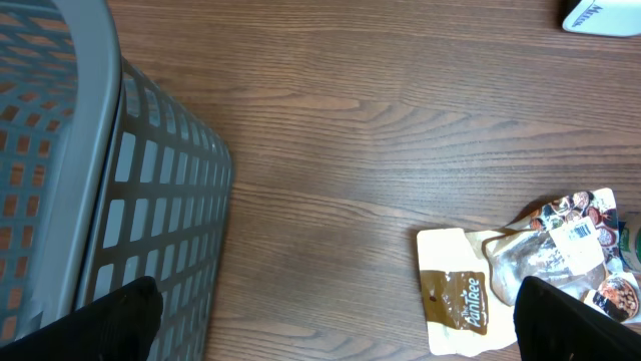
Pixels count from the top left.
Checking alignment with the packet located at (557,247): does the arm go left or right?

right

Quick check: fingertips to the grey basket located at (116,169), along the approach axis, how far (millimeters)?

approx. 79 mm

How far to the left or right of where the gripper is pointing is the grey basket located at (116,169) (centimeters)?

10.4 cm left

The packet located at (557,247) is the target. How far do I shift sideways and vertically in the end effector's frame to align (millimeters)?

244 mm right, 135 mm down

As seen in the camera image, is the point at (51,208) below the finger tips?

no

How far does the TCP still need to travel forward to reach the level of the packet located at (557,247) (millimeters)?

approx. 199 mm

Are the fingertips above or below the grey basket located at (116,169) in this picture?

below

